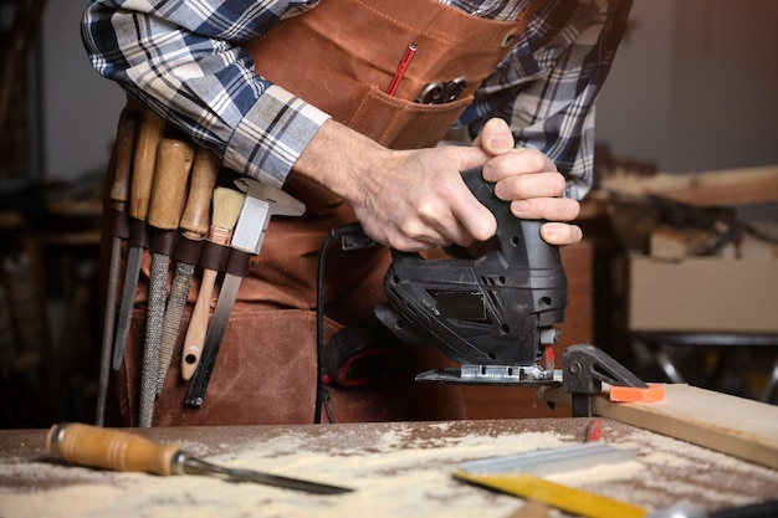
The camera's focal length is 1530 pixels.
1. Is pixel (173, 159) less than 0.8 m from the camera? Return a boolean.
false
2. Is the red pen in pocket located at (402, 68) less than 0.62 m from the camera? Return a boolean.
false
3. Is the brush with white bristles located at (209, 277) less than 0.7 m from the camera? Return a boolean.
false
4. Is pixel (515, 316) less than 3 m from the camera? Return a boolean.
true
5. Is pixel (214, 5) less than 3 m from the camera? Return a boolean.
true
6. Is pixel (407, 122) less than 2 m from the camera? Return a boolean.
true
